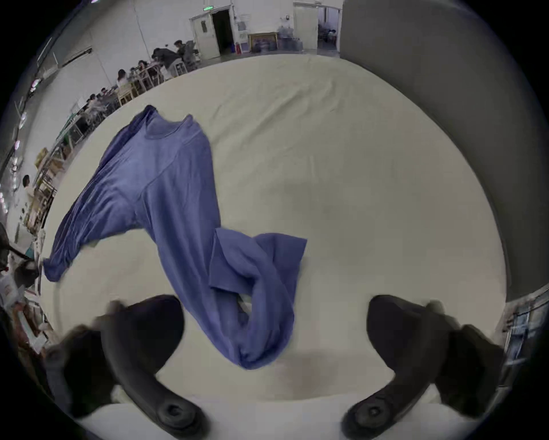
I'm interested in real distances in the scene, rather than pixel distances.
- How far does pixel 373,190 sit from pixel 251,157? A rough figure will do.
- 0.17 m.
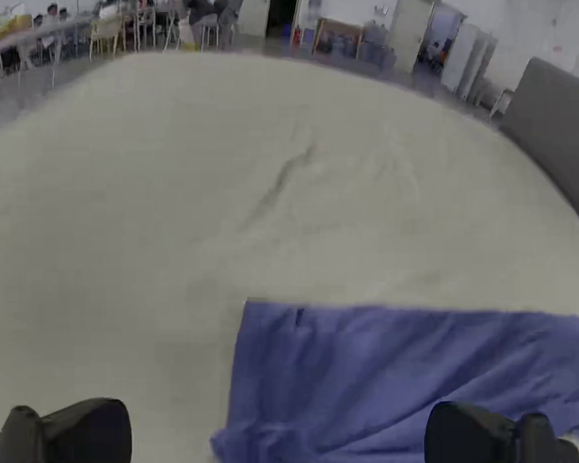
- How far does pixel 209,147 sit from pixel 93,181? A rough figure will do.
- 0.20 m.
